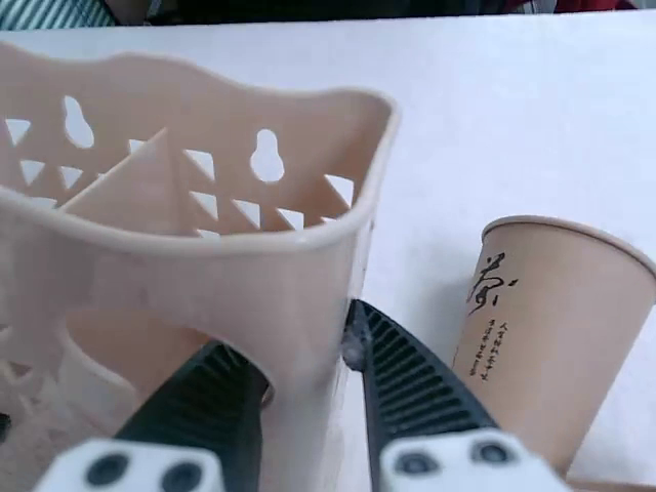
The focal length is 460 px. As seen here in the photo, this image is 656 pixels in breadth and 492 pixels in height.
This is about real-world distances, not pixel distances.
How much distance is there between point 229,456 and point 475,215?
23.6 centimetres

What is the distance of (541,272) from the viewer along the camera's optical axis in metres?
0.19

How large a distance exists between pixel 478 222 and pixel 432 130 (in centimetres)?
7.4

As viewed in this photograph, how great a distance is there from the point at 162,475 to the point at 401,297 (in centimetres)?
20.4

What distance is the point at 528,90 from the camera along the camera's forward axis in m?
0.32

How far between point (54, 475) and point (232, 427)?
0.03 m

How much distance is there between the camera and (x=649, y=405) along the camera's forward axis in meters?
0.23

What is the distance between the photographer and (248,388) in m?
0.10

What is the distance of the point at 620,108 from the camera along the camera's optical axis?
1.007 ft

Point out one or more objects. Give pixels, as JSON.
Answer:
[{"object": "beige perforated plastic basket", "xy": [206, 256]}]

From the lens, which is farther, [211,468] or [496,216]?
[496,216]

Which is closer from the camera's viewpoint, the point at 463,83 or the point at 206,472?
the point at 206,472

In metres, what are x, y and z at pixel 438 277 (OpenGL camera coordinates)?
(0.067, -0.022, -0.268)

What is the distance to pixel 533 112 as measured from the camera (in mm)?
313

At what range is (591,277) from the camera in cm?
18.0

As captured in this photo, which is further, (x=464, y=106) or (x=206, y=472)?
(x=464, y=106)

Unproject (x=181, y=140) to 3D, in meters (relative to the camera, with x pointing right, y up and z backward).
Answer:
(-0.056, 0.039, -0.187)

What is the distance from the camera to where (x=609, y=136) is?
0.30 m
